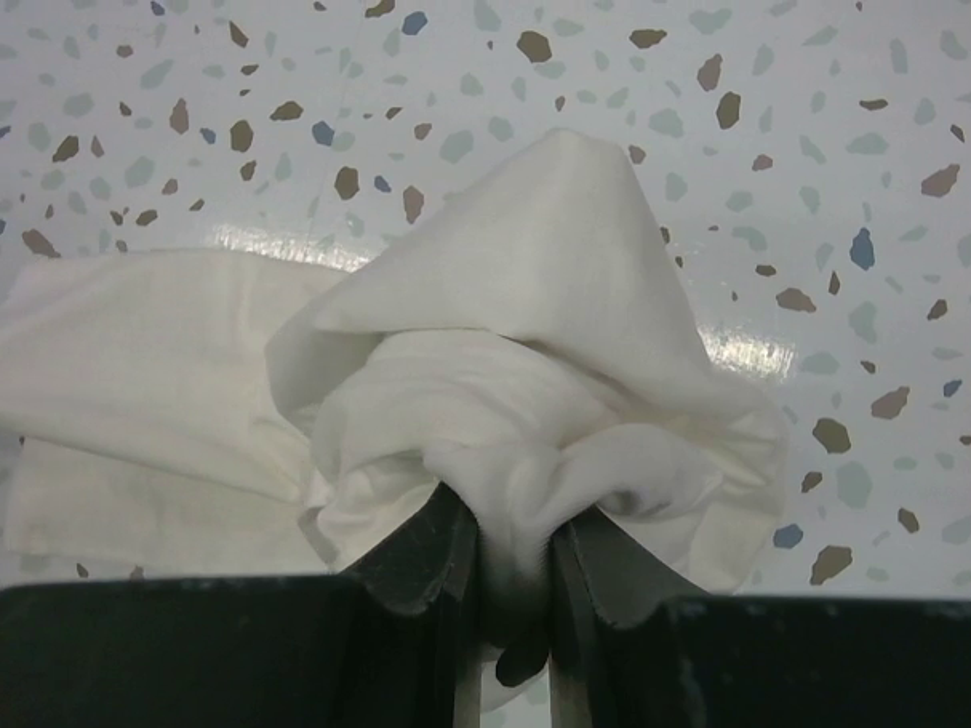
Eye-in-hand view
To line the gripper up with the thin fabric near 226,412, it needs to move 0.155 m left.
The range from the camera to the thin fabric near 226,412 is 0.332 m.
